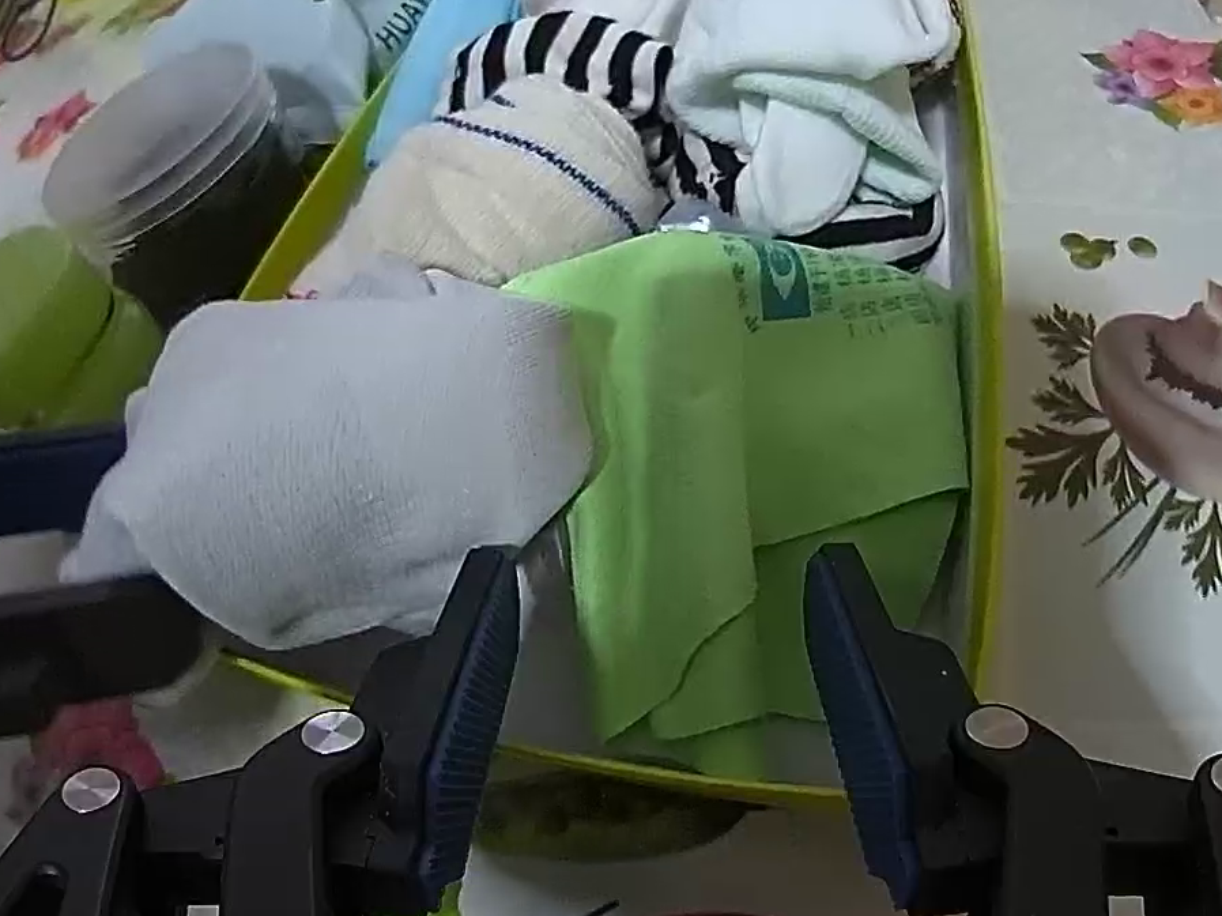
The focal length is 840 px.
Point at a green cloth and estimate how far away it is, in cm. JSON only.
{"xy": [774, 395], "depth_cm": 13.6}
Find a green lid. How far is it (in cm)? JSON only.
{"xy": [26, 316], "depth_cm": 14.4}
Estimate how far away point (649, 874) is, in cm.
11.9
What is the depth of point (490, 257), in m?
0.15
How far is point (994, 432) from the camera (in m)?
0.12
